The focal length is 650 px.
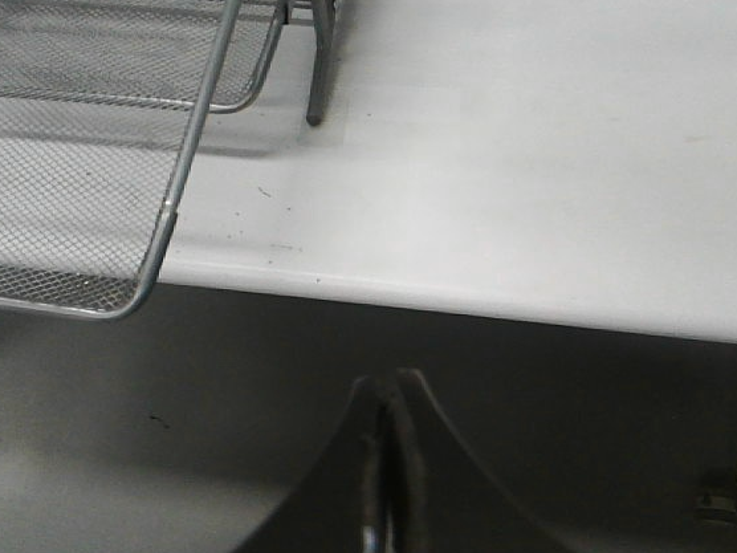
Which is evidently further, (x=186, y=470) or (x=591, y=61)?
(x=186, y=470)

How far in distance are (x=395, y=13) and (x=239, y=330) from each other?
0.741m

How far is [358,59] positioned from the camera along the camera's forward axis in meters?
0.452

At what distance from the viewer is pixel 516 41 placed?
1.471ft

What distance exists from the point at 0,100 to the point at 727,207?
1.592 feet

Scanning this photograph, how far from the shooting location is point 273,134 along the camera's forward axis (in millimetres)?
432

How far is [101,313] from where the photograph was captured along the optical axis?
0.921 feet

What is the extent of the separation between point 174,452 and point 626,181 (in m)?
0.953

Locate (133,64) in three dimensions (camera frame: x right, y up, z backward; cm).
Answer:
(-16.2, 14.6, -45.1)

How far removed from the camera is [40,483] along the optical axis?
1.142 m

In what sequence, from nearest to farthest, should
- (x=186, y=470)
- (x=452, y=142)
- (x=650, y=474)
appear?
(x=452, y=142) → (x=650, y=474) → (x=186, y=470)

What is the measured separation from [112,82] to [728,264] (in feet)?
1.331

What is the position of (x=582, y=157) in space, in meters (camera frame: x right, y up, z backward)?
(0.135, 0.075, -0.407)

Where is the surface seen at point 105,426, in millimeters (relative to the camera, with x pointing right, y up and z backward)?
(-458, -260, -1169)

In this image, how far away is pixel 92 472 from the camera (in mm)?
1139

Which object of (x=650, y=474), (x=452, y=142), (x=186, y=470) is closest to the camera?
(x=452, y=142)

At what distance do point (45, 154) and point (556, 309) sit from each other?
0.343m

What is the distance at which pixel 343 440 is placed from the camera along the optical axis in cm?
8.9

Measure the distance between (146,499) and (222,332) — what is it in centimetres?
29.4

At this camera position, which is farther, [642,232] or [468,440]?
[468,440]

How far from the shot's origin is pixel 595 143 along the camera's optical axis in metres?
0.410

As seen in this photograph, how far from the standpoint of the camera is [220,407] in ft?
3.775

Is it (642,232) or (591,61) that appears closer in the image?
(642,232)
